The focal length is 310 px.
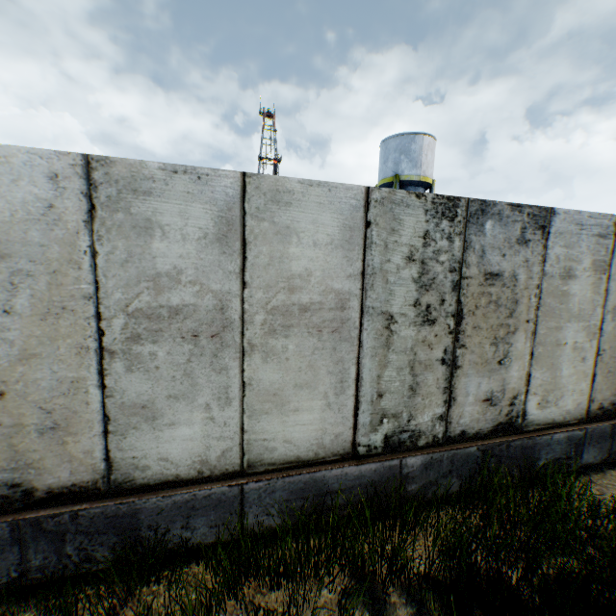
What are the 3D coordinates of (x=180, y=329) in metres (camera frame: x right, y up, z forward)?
(-1.15, -0.20, 2.78)

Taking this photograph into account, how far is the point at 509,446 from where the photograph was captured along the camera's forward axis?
4.09 m

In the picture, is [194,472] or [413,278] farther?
[413,278]

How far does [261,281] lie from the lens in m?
2.92

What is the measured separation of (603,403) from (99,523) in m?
6.52

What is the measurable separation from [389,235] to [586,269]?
2984mm

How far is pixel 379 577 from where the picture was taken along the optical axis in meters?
3.02

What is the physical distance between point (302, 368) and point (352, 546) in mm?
1630

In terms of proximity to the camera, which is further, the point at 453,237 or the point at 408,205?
the point at 453,237

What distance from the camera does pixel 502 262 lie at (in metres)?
3.69

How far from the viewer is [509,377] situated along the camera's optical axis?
3971 millimetres

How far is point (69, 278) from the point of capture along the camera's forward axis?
8.18ft

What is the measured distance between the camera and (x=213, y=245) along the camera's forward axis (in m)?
2.76

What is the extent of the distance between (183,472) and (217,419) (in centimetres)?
60

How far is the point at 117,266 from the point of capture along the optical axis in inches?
101

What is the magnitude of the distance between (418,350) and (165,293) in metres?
2.72

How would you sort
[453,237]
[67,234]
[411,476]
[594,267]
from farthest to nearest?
[594,267] > [411,476] > [453,237] > [67,234]

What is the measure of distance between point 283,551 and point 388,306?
2575 mm

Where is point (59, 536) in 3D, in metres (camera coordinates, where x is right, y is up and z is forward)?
(-2.18, -2.00, 2.70)

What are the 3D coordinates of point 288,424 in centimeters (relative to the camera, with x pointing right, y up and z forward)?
(-21, -122, 320)

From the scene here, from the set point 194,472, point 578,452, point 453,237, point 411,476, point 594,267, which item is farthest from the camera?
point 578,452

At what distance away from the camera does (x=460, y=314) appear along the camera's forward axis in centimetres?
362

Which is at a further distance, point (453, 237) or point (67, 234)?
point (453, 237)
